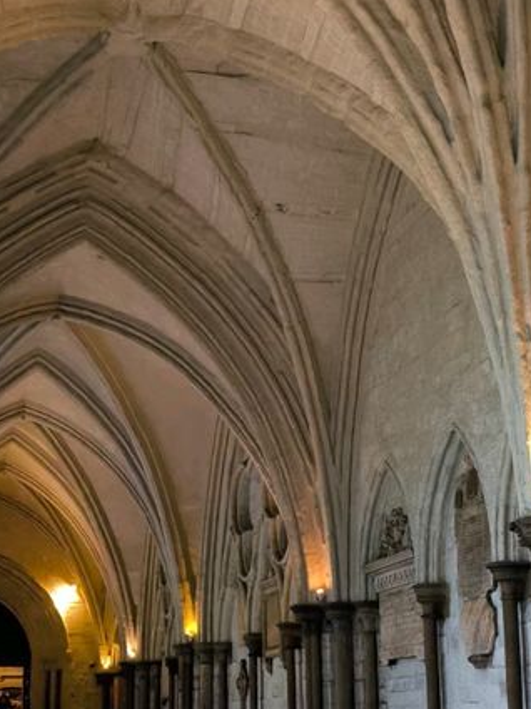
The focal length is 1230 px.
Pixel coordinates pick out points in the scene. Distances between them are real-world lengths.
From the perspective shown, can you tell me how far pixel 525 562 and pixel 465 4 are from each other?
11.9ft

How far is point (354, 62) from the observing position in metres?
8.14

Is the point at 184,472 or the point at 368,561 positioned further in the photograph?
the point at 184,472

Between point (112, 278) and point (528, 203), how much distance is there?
6920 mm

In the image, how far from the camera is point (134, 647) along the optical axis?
69.6 feet

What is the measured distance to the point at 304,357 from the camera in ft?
38.2

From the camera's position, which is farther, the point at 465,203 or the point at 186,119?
the point at 186,119

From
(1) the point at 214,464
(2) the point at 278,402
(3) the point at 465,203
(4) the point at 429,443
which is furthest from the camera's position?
(1) the point at 214,464

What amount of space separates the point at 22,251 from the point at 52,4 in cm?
357

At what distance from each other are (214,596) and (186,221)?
6.98m

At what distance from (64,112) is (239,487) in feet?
22.7

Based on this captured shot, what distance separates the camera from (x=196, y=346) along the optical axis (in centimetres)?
1330

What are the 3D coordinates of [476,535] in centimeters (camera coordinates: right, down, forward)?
(158, 136, 922)

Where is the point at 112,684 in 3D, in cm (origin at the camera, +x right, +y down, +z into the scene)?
(-297, 642, 2352)

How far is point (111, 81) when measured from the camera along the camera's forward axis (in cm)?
1038

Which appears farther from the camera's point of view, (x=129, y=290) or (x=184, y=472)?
(x=184, y=472)

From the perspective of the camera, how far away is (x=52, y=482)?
72.2 feet

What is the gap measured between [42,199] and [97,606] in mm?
14374

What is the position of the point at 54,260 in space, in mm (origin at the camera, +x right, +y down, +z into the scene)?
(-2180, -970, 12683)

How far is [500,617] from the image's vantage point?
8726mm

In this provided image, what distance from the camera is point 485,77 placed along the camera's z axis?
23.2 ft

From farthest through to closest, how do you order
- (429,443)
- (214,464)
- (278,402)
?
(214,464) > (278,402) > (429,443)

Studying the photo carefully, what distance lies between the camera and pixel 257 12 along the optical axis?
28.1 ft
